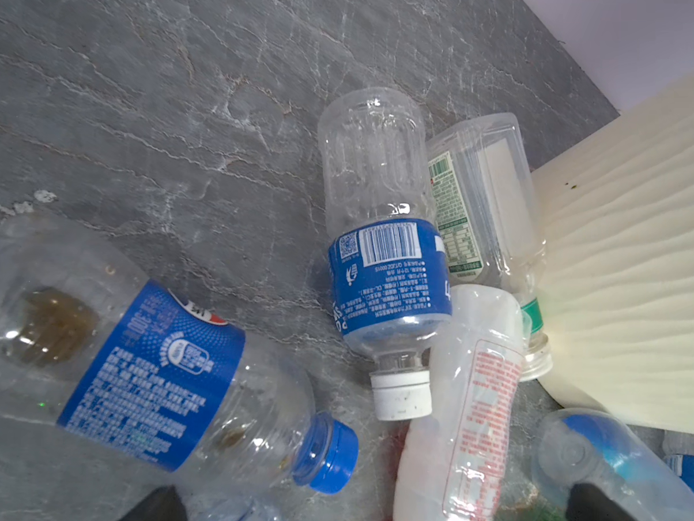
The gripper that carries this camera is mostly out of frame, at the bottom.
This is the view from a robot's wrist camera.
### how far forward must the claw go to be level with the white cap at (400, 391)
9.0cm.

### how far sideways is the white cap at (400, 391) from the tool tip
Right by 1.8cm.

